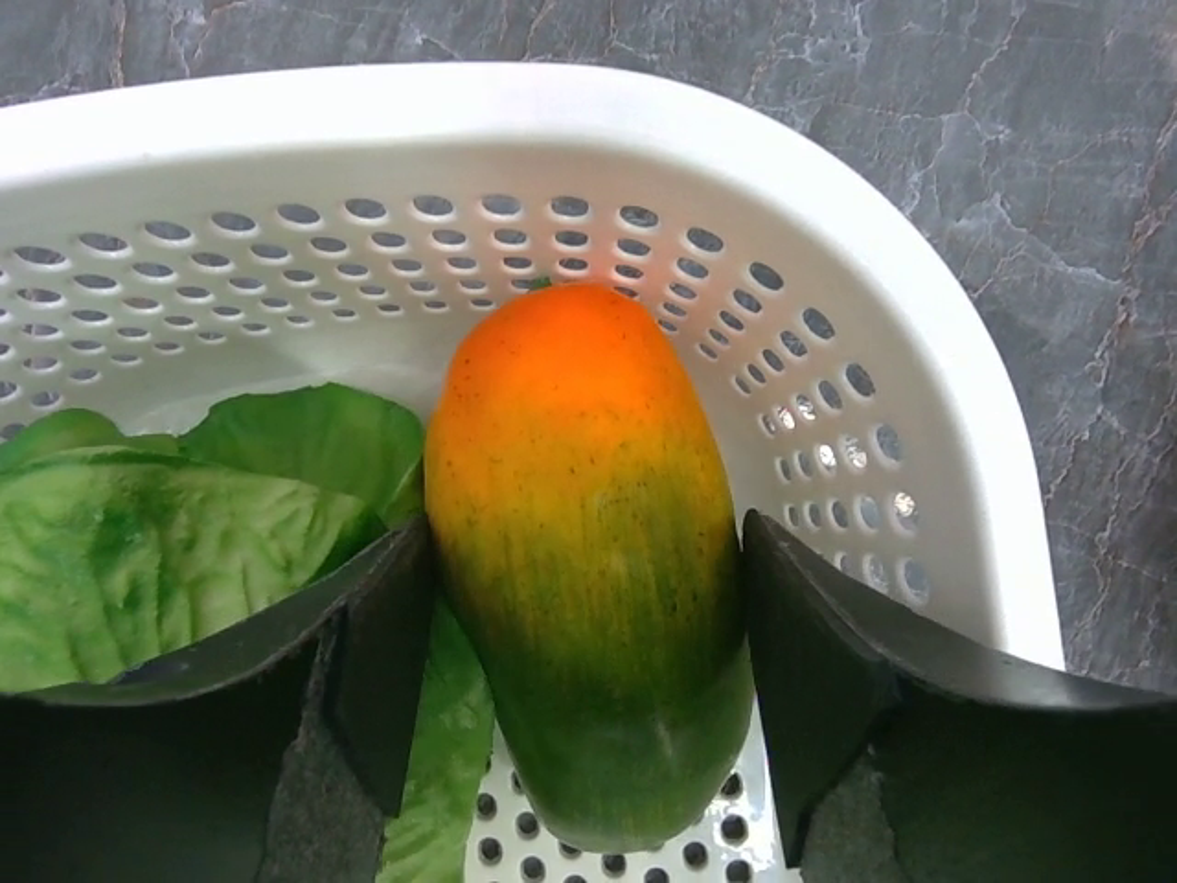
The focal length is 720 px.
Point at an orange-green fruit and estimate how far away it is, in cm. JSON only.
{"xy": [578, 497], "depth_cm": 11.5}
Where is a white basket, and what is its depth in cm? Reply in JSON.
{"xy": [217, 238], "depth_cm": 12.7}
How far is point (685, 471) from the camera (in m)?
0.120
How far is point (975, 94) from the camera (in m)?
0.185
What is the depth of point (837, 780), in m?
0.090
